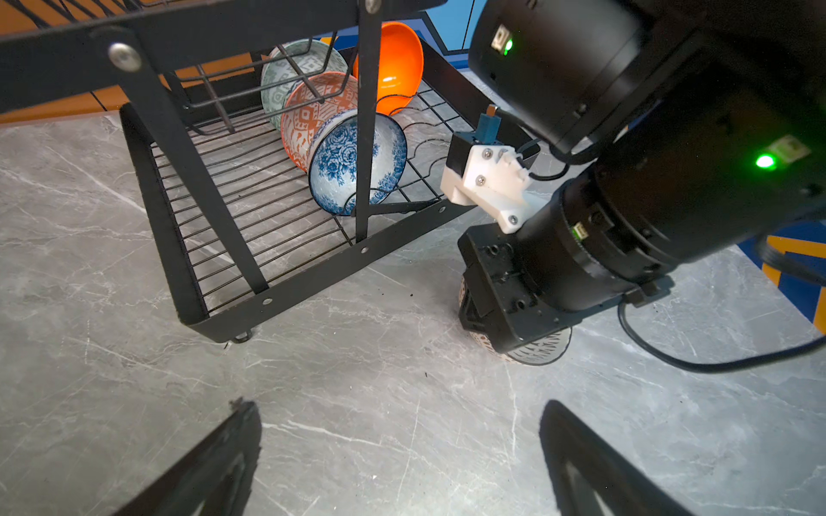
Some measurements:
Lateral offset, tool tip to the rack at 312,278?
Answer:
Left: 8.0 centimetres.
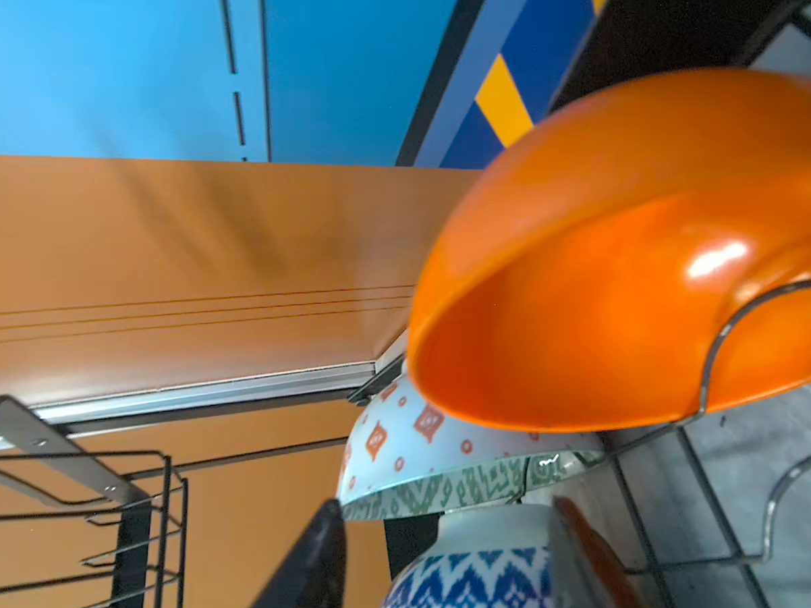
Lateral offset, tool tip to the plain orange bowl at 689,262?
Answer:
Right: 6.6 centimetres.
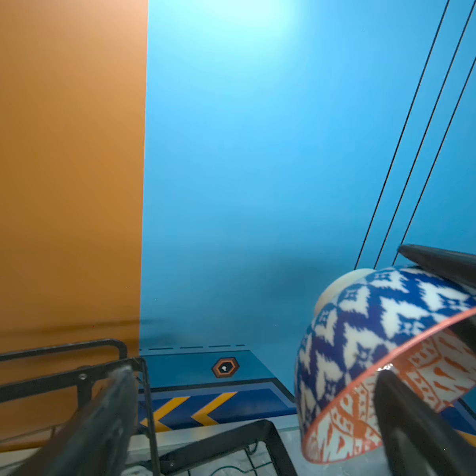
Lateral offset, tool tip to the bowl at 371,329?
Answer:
Right: 4.4 centimetres.
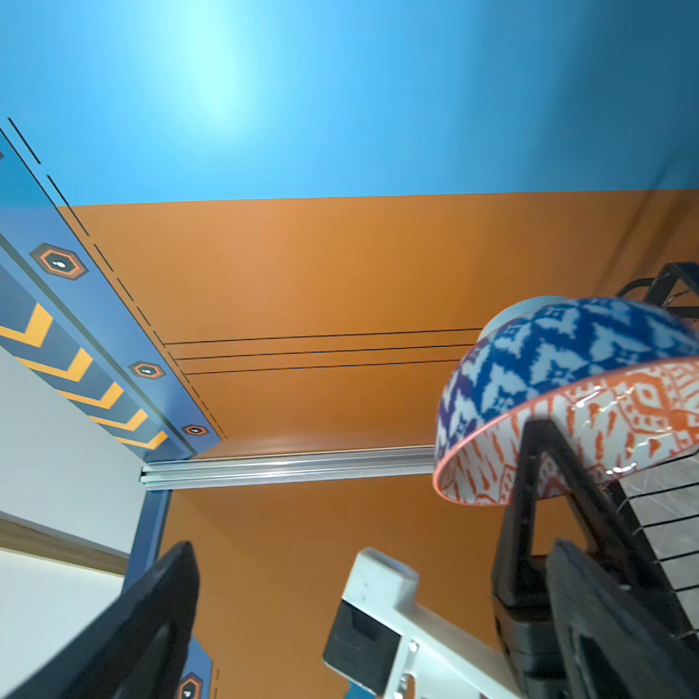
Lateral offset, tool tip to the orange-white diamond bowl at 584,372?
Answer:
Right: 7.8 centimetres.
